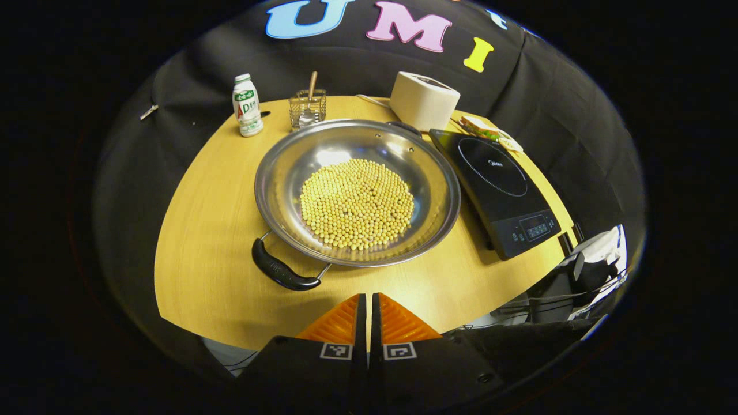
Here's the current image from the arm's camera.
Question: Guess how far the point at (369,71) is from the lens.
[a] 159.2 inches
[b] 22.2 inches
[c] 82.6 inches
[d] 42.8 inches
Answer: b

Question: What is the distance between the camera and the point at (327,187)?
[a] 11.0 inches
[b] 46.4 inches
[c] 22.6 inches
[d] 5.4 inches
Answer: a

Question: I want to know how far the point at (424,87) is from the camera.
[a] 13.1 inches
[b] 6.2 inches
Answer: a

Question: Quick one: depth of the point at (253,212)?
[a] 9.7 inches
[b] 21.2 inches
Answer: a

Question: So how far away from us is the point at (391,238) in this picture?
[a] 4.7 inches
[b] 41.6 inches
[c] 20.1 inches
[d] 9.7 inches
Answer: d

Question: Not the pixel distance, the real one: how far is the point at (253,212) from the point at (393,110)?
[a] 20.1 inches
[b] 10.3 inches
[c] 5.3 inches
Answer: a

